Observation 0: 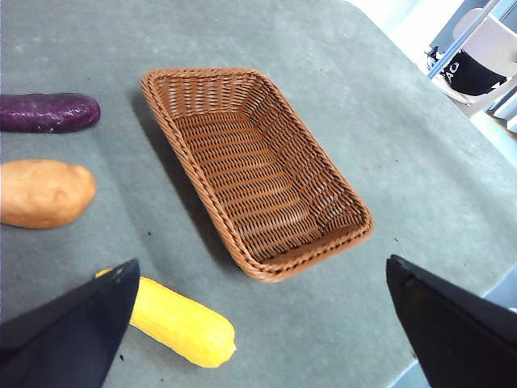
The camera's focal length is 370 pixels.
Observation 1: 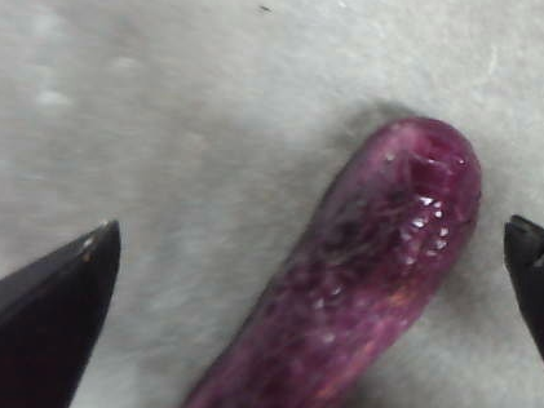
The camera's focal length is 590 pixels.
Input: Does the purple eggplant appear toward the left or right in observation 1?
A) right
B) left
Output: A
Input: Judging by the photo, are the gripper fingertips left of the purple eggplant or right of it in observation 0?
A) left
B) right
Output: B
